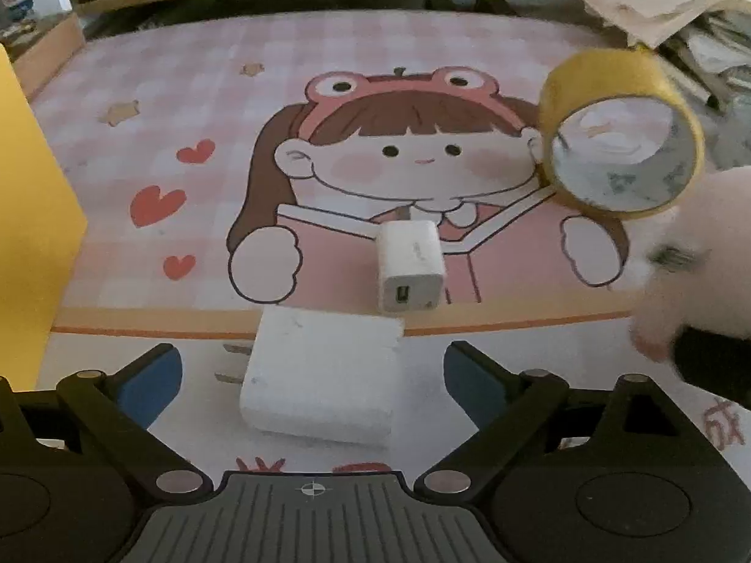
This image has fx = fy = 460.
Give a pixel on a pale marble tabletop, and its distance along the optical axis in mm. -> I don't see the pale marble tabletop anywhere in the frame.
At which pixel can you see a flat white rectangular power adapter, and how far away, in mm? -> x=323, y=382, 140 millimetres
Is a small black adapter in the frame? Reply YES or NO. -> NO.
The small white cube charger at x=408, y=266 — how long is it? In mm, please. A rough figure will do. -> Approximately 37 millimetres.
